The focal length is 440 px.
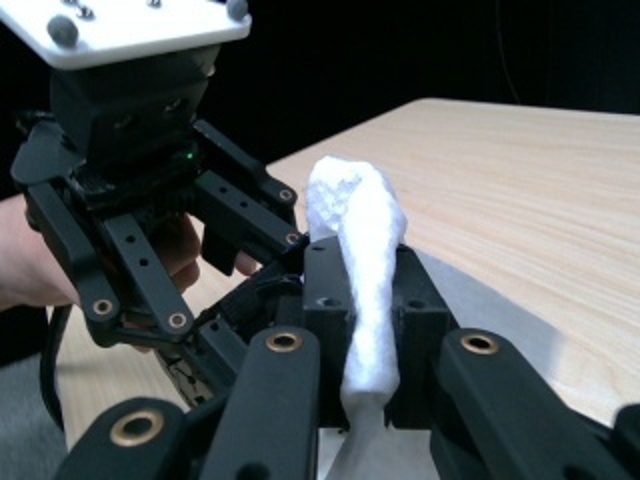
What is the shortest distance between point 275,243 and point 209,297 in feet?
0.706

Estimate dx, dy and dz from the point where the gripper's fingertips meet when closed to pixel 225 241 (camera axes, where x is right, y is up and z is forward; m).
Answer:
(-0.046, 0.006, 0.067)

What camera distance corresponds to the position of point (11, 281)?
20.1 cm

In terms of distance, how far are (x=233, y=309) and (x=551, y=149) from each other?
1.384 feet

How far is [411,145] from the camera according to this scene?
552 millimetres

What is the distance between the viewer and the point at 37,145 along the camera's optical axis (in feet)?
0.498

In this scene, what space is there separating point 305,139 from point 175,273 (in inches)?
40.09

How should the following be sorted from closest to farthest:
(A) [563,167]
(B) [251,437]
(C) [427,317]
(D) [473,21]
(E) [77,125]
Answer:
(B) [251,437]
(C) [427,317]
(E) [77,125]
(A) [563,167]
(D) [473,21]

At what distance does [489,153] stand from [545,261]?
209 mm

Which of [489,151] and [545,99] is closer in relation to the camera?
[489,151]

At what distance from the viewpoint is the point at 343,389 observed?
2.99 inches

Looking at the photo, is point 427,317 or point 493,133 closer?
point 427,317

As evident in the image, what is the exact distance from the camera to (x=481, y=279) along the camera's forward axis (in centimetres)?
30.3

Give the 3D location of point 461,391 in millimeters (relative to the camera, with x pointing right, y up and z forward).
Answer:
(20, -21, 61)

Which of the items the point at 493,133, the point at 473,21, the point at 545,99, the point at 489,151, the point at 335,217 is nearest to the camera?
the point at 335,217

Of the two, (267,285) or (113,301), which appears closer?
(113,301)

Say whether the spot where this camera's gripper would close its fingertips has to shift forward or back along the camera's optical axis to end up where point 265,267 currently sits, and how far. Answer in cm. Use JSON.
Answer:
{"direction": "forward", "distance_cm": 5.0}

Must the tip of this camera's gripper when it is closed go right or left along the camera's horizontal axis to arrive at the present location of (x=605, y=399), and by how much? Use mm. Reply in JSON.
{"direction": "right", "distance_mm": 129}

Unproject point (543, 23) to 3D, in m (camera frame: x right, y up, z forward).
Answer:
(0.638, 0.621, 1.247)

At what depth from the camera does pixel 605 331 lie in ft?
0.794

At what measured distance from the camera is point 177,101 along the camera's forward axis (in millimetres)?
154

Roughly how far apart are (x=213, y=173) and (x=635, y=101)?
1.510 m

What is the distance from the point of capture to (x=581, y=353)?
0.234 m

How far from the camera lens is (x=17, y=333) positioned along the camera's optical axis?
1231mm

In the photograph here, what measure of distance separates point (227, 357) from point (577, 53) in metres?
1.478

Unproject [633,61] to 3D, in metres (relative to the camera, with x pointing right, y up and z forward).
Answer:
(0.877, 0.502, 1.226)

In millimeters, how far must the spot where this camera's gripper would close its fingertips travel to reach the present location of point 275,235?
58
